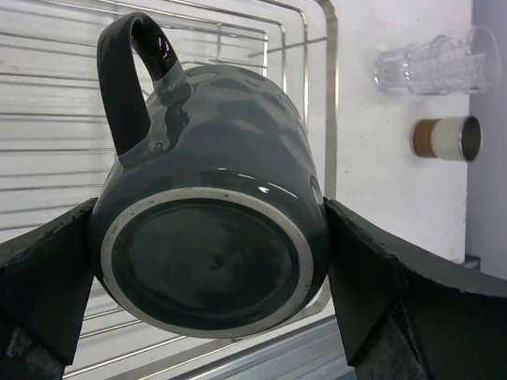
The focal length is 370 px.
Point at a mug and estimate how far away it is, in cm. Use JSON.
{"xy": [206, 202], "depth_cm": 10.7}
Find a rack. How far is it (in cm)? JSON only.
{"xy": [332, 70], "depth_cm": 36.3}
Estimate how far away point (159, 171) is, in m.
0.109
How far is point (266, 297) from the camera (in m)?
0.125
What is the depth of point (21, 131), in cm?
30.8
